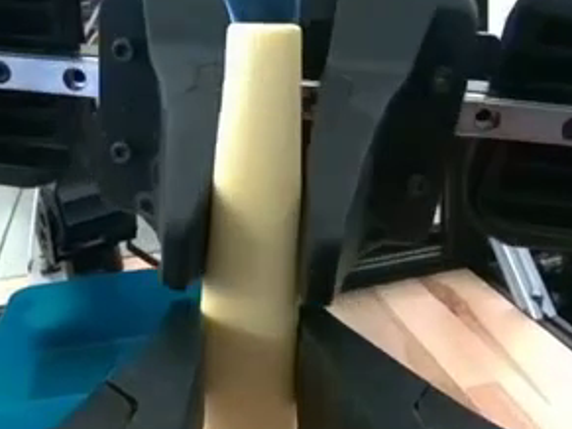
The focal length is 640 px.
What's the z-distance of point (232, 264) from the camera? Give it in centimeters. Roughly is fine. roughly 10 cm
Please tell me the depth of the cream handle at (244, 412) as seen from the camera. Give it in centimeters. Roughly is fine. roughly 10 cm
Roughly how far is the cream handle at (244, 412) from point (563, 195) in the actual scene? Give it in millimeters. roughly 116 mm
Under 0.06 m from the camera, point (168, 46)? no
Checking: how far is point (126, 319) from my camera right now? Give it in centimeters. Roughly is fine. roughly 57 cm
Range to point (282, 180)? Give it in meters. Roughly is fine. roughly 0.10 m
